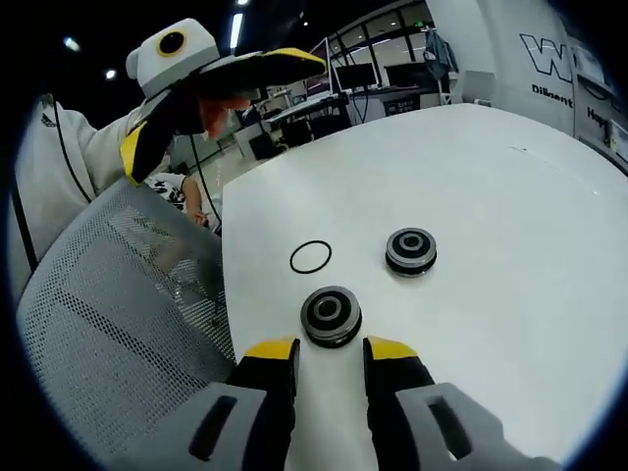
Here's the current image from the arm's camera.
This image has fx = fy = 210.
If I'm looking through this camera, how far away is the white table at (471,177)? 23 cm, roughly.
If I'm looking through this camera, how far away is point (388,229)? 20 cm, roughly.
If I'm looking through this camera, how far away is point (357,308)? 13 cm, roughly.
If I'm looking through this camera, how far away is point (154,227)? 20 cm, roughly.
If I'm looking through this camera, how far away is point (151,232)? 19 cm, roughly.
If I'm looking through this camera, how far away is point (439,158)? 29 cm, roughly.
